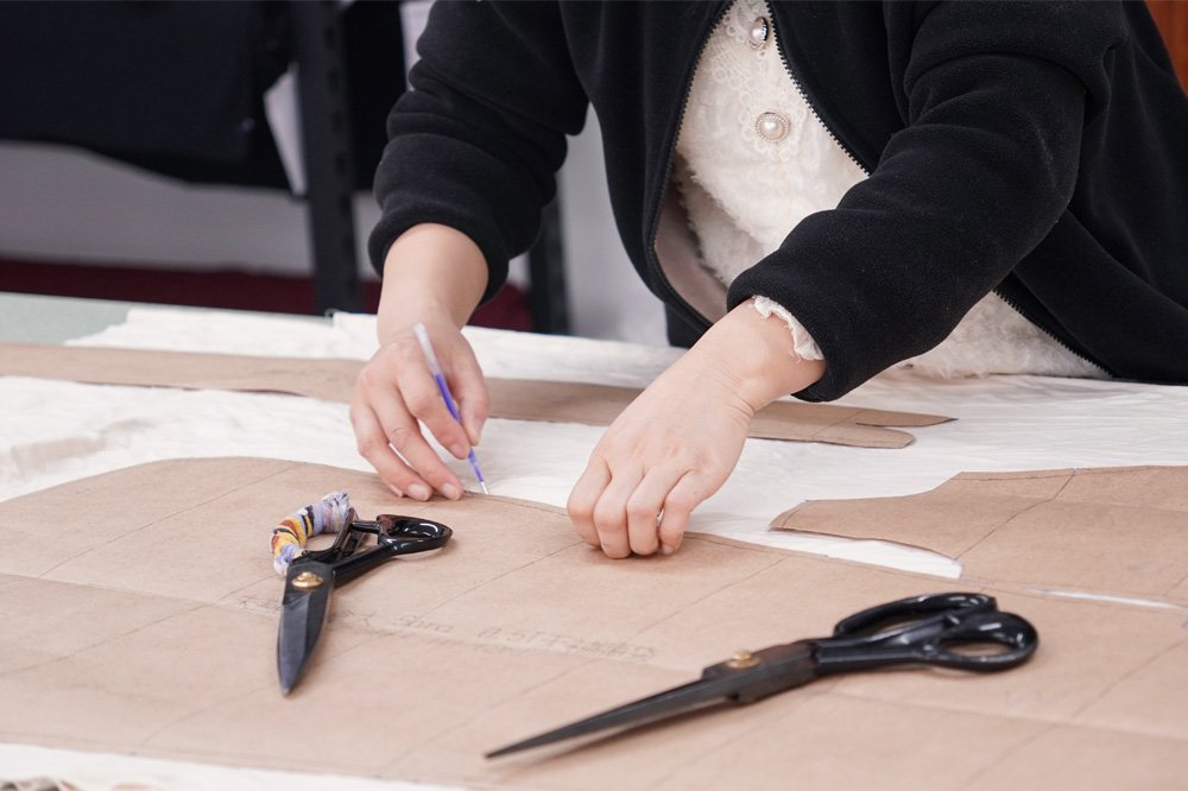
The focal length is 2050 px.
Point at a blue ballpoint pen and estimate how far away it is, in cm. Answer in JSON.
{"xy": [446, 392], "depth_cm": 127.2}
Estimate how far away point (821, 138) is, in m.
1.36
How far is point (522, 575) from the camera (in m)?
1.07
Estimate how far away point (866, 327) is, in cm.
111.7
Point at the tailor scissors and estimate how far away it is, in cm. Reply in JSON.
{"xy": [838, 655], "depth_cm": 92.1}
